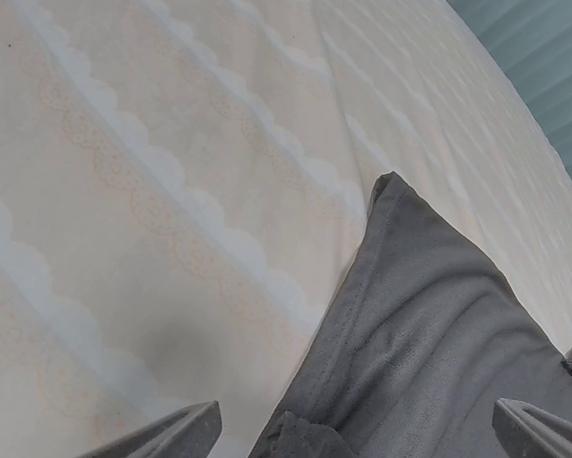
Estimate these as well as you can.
Question: I need the actual distance from the spot at x=390, y=176 to the spot at x=78, y=299, not the on-screen one.
Answer: 8.0 in

Question: Given the spot at x=78, y=299 and the spot at x=506, y=40, return the one closer to the camera.
Answer: The spot at x=78, y=299

Question: How far away from the viewer does the spot at x=530, y=378 sit?
Answer: 8.7 in

Question: Report the depth value at the spot at x=107, y=267.
Answer: 4.8 in

